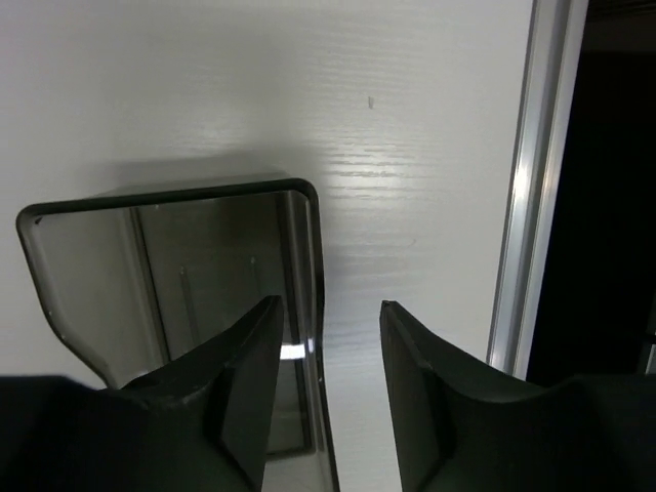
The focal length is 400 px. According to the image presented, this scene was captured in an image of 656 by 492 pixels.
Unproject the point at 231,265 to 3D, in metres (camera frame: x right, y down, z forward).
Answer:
(-0.046, 0.007, 0.176)

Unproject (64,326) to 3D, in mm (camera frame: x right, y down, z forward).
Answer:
(-115, 32, 169)

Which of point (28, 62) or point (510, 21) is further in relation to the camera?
point (510, 21)

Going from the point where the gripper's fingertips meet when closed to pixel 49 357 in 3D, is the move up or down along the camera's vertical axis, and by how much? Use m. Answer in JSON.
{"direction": "down", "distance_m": 0.026}

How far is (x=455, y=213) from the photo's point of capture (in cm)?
19.6

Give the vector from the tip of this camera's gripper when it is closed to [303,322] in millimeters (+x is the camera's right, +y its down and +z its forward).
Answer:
(-12, 12, 44)

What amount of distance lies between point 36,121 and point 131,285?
0.073 meters

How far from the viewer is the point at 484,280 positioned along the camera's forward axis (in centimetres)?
20.9

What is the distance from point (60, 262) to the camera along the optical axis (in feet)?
0.528

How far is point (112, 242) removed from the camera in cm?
16.3

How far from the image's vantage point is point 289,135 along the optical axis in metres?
0.173

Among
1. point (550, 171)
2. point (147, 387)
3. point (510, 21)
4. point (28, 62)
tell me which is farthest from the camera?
point (550, 171)

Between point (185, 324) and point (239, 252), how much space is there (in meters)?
0.041

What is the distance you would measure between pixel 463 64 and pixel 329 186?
0.264ft

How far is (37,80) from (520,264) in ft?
0.760

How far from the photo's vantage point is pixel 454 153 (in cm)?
18.8

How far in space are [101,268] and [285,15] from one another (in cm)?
12.7

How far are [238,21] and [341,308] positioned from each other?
132 mm

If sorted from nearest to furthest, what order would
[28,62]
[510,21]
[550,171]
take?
1. [28,62]
2. [510,21]
3. [550,171]

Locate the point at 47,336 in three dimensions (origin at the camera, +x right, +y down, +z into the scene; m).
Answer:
(-0.128, 0.038, 0.178)

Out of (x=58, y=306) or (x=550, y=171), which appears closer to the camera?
(x=58, y=306)

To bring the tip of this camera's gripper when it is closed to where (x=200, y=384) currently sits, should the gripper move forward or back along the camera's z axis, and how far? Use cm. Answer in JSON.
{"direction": "back", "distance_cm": 7.8}

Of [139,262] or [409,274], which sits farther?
[409,274]

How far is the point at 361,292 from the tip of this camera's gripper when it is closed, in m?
0.052

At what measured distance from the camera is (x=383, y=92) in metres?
0.175

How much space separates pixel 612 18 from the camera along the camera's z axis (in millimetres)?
222

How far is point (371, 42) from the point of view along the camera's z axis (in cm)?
16.8
